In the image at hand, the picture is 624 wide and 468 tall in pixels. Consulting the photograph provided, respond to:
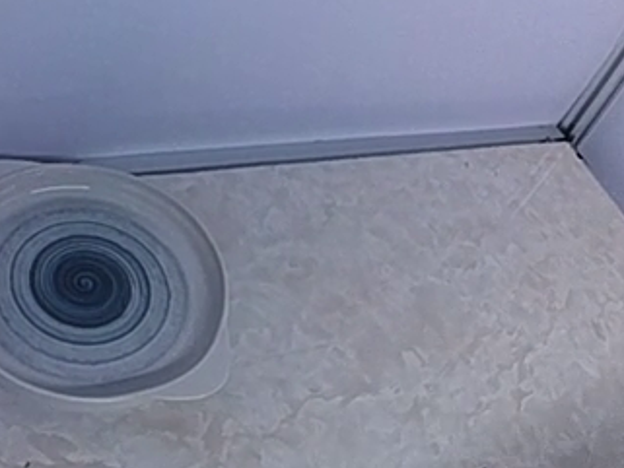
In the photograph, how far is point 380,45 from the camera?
1.924 ft

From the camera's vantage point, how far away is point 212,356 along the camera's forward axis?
413 millimetres

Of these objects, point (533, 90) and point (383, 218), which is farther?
point (533, 90)

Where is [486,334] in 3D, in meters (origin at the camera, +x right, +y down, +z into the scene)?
(0.144, 0.084, 0.550)

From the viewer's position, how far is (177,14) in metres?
0.461

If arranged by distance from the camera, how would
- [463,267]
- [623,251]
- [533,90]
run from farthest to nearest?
[533,90]
[623,251]
[463,267]

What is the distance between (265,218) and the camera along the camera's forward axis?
54.2cm

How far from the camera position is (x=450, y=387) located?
499 mm

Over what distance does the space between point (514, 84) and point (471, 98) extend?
0.207 ft

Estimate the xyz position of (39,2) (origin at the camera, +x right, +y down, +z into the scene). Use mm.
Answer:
(-174, -148, 400)

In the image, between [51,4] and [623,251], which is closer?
[51,4]

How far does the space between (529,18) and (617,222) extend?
25.9 cm

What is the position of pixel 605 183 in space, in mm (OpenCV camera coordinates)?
(392, -61, 861)

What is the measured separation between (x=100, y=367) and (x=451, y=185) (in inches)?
15.62

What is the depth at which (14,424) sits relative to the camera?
14.19 inches

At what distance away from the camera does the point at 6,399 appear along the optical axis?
1.208 ft

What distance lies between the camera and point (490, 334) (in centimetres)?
55.0

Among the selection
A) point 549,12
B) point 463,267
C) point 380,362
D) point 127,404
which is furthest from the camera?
point 549,12

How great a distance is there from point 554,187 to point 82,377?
552mm

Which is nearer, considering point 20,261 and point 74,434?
point 74,434

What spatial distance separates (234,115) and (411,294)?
0.209m

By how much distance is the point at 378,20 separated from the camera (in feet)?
1.835

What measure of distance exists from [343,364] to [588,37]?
50.3 centimetres
